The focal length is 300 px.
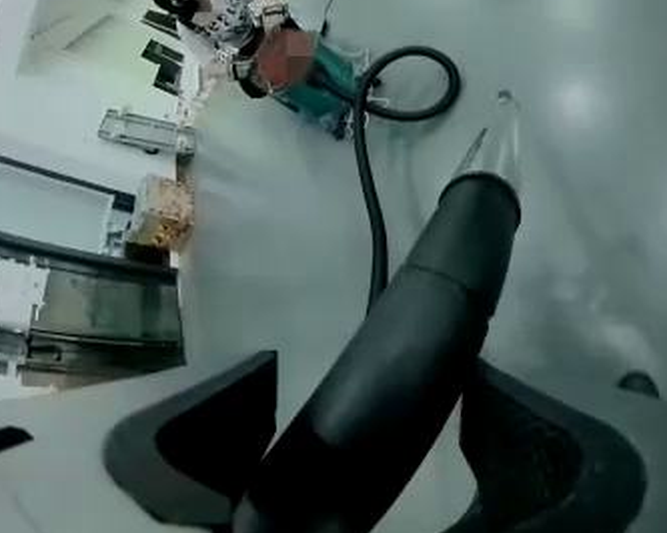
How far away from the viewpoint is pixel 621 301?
539 mm

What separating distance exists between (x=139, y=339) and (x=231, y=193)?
1398mm

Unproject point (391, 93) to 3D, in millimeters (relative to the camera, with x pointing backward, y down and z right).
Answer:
(-1145, -742, 244)

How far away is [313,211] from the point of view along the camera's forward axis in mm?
1449

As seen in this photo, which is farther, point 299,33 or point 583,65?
point 299,33

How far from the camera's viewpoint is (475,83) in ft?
2.810

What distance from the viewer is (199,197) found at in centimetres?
283.1

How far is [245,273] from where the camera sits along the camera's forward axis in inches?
73.29

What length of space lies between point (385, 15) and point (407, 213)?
1134mm

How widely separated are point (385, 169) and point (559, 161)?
64.1 centimetres

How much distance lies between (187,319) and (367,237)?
6.713ft

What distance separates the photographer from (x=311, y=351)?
133.7 centimetres

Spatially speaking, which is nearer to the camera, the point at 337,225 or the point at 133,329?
the point at 337,225

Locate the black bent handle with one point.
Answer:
(393, 353)

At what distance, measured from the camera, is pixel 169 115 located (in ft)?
12.457

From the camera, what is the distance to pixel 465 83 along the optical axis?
0.886 m

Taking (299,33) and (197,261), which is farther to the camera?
(197,261)

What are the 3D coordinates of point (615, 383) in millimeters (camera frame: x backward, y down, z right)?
(-532, 306, 642)
